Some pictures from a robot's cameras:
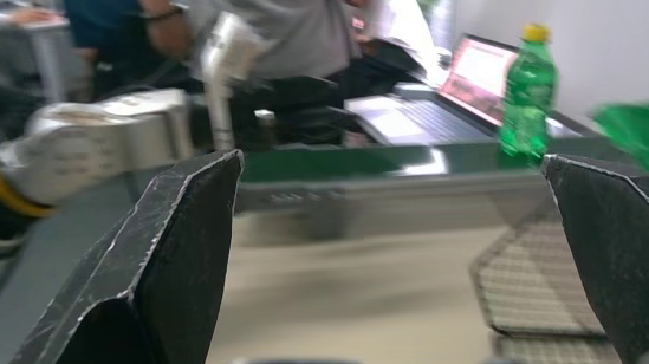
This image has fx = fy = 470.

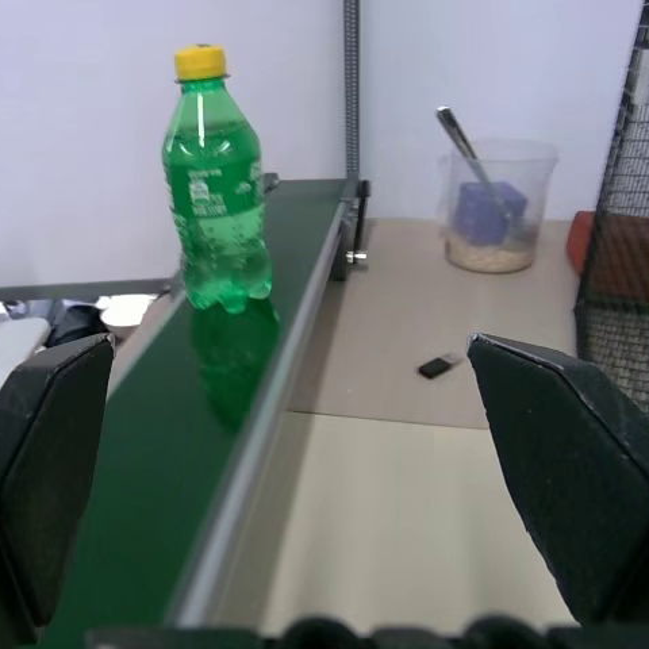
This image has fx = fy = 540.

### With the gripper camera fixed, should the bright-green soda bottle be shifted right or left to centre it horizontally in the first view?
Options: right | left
left

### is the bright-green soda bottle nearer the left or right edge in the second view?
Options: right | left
left

